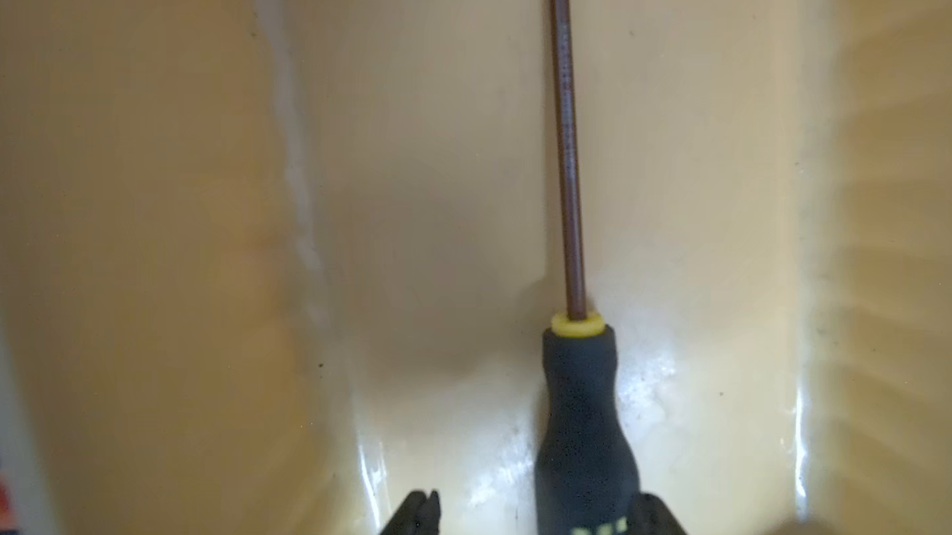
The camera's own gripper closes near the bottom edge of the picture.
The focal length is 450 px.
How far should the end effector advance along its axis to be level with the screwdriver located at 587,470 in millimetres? approximately 21mm
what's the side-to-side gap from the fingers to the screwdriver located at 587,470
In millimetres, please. 14mm right
